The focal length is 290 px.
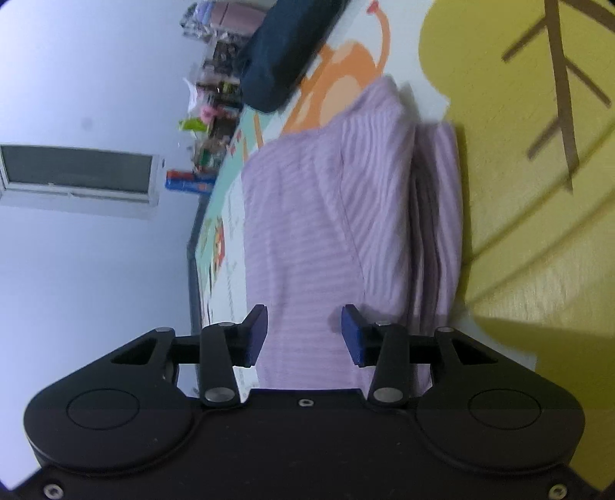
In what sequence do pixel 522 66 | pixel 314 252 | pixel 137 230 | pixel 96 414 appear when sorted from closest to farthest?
pixel 96 414 < pixel 522 66 < pixel 314 252 < pixel 137 230

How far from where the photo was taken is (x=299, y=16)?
0.935ft

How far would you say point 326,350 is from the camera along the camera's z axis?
173 mm

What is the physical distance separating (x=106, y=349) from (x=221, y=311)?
4.806 feet

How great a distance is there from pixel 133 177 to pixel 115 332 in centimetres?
104.3

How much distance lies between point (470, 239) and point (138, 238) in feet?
7.16

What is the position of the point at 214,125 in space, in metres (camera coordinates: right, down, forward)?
(-0.246, -0.314, 0.680)

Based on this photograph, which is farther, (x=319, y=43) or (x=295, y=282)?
(x=319, y=43)

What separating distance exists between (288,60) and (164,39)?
1.09 meters

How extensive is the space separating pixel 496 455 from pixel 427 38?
23.6cm

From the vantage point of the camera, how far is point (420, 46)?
0.17 metres

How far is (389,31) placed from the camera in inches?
7.70

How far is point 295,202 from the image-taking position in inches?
8.35

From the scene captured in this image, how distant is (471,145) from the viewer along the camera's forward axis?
135 mm

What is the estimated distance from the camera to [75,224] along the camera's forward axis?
5.182 ft

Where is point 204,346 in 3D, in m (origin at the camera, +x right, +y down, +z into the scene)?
(-0.031, 0.030, 0.078)

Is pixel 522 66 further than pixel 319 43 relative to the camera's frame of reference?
No

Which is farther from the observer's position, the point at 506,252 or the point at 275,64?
the point at 275,64

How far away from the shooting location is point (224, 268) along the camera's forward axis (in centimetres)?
56.5

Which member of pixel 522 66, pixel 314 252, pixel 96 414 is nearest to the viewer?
pixel 96 414

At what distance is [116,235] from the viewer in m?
1.75

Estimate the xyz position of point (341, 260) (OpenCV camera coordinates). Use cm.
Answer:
(2.0, 0.9, 17.1)

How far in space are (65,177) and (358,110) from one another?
7.239 ft
